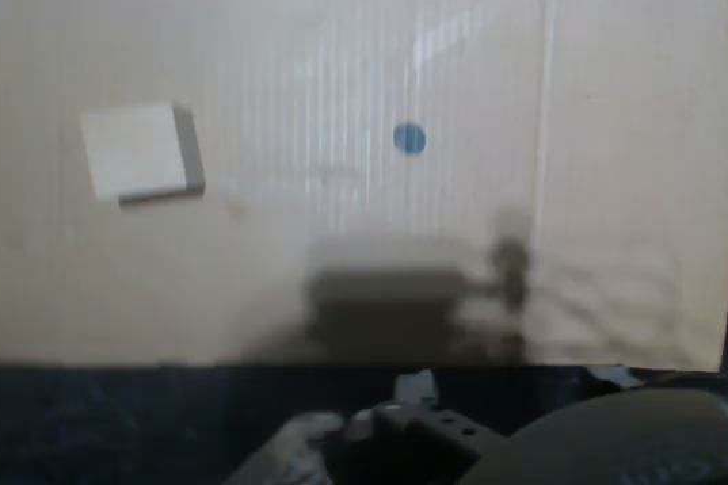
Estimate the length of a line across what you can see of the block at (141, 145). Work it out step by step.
Real size ≈ 5.0 cm
Edge pixels: (136, 106), (148, 197)
Size in the image = √((148 - 136)² + (197 - 106)²) = 92 px
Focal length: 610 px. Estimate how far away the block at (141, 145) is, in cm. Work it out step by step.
Depth = focal length × real size / size in the image = 610 × 5.0 / 92 = 33.2 cm
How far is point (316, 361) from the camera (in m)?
0.42
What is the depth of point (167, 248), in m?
0.40
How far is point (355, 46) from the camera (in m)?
0.40
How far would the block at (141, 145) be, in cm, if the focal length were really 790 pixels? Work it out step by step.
Depth = focal length × real size / size in the image = 790 × 5.0 / 92 = 42.9 cm
